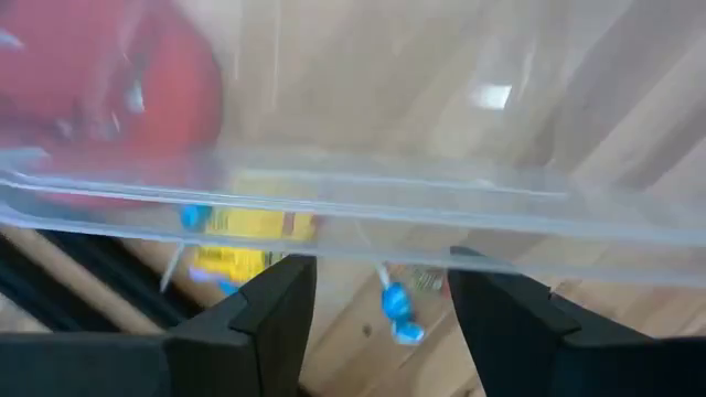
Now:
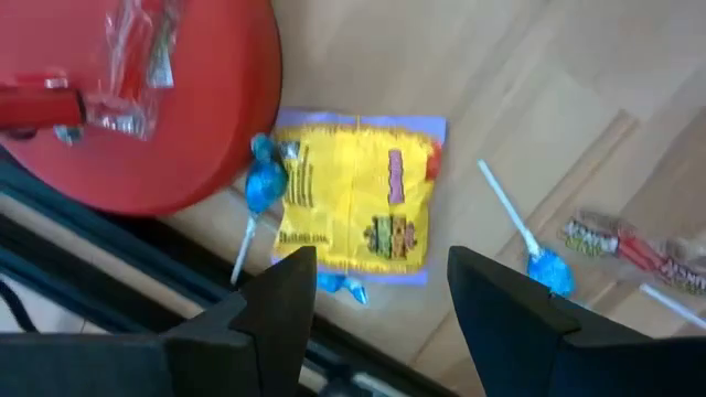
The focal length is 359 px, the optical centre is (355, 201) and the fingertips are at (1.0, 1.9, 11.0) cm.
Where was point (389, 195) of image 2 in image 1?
[283, 229]
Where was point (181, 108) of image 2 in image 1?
[146, 131]
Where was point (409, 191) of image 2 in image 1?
[298, 230]
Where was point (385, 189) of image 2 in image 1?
[281, 227]
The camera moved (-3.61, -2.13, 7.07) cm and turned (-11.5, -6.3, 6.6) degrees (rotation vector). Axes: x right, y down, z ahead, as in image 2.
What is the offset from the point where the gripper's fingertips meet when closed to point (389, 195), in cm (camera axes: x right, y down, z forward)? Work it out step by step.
In image 1: (283, 229)
Lens distortion: small
Without the rotation = (283, 229) rotated by (11.5, 6.3, -6.6) degrees = (323, 163)
Shift in x = 323 - 389 = -66 px
Pixels from centre = 323 - 355 = -32 px
Depth = (focal length * move right - pixels from centre * move ahead) / shift = (359 * (-3.61) - (-32) * 7.07) / (-66) = (-1295.99 - (-226.24)) / (-66) = -1069.75 / (-66) = 16.2 cm
Right of the camera = (x - centre x) * depth / focal length = (389 - 355) * 16.2 / 359 = 1.5 cm
Down from the camera = (y - centre y) * depth / focal length = (195 - 201) * 16.2 / 359 = -0.3 cm
From the fingertips = (right, down, depth) - fingertips = (1.5, -0.3, 16.2) - (1.0, 1.9, 11.0) = (0.5, -2.2, 5.2) cm
Between the fingers? no
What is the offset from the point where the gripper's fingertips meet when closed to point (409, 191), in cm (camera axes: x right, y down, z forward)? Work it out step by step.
In image 1: (298, 230)
Lens distortion: small
Without the rotation = (298, 230) rotated by (11.5, 6.3, -6.6) degrees = (337, 162)
Shift in x = 337 - 409 = -72 px
Pixels from centre = 337 - 355 = -18 px
Depth = (focal length * move right - pixels from centre * move ahead) / shift = (359 * (-3.61) - (-18) * 7.07) / (-72) = (-1295.99 - (-127.26)) / (-72) = -1168.73 / (-72) = 16.2 cm
Right of the camera = (x - centre x) * depth / focal length = (409 - 355) * 16.2 / 359 = 2.4 cm
Down from the camera = (y - centre y) * depth / focal length = (191 - 201) * 16.2 / 359 = -0.5 cm
From the fingertips = (right, down, depth) - fingertips = (2.4, -0.5, 16.2) - (1.0, 1.9, 11.0) = (1.4, -2.4, 5.2) cm
Between the fingers? no
